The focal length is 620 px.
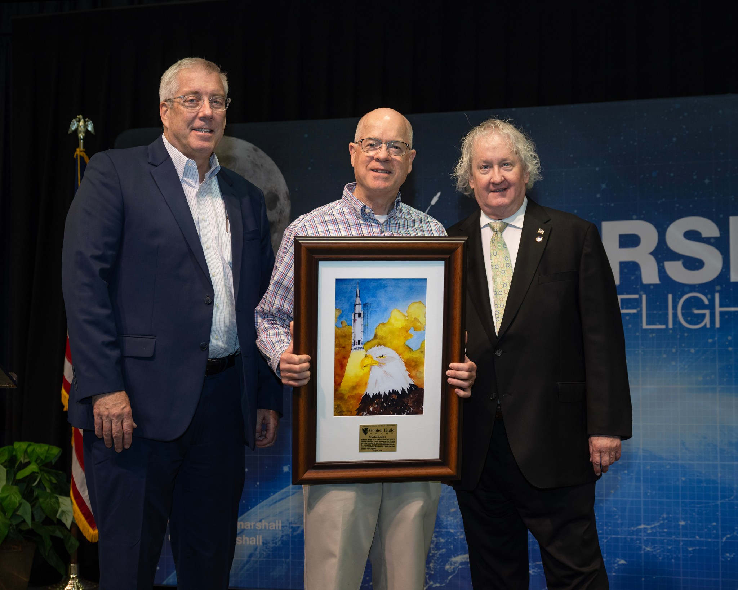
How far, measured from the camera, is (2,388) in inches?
168

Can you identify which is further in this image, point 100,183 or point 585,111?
point 585,111

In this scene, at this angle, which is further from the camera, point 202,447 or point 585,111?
point 585,111

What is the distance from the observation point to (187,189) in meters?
2.18

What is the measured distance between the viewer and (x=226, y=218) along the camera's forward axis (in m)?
2.22

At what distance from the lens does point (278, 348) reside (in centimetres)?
194

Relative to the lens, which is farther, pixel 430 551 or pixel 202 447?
pixel 430 551

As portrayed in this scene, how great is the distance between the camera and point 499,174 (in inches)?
86.5

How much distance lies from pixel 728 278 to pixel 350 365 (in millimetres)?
2269

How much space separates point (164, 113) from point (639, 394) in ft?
8.50

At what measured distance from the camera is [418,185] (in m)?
3.43

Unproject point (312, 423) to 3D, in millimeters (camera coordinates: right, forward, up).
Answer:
(-165, 1829, -378)

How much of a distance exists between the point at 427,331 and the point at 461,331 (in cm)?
10

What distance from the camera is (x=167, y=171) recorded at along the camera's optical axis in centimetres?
212

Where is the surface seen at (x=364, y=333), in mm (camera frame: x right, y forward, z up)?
(-12, 1852, -114)

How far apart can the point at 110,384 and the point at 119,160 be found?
0.75 metres

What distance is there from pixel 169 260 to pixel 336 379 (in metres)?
0.67

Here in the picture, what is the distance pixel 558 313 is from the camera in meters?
2.12

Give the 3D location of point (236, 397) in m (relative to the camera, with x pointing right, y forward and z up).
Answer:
(-0.46, 2.17, -0.35)

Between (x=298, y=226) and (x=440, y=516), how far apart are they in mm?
2030

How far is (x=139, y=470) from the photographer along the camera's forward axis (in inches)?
78.6
